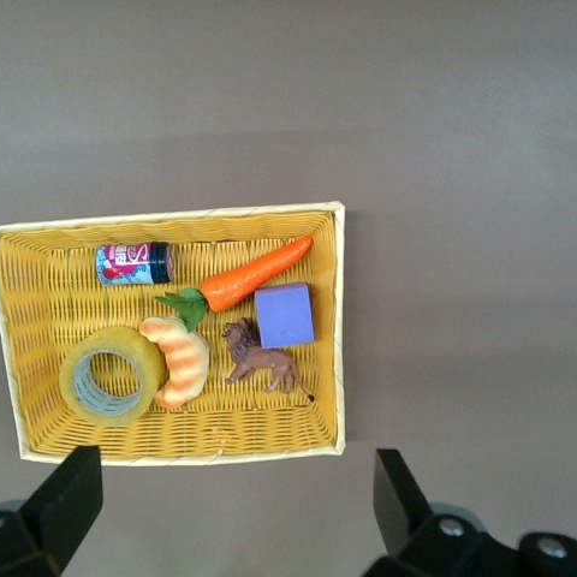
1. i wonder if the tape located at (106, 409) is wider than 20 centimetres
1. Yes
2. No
2.
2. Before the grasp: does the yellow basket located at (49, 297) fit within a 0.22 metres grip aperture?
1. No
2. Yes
1.
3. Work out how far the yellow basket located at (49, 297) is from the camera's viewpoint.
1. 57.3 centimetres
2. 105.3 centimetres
1.
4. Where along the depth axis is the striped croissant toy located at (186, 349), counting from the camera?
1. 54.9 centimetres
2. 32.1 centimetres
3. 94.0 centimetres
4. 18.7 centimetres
1.
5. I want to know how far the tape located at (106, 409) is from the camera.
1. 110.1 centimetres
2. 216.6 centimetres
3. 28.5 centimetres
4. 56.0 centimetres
4.
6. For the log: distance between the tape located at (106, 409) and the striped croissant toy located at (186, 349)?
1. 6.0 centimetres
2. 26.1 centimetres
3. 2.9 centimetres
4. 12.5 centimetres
4.
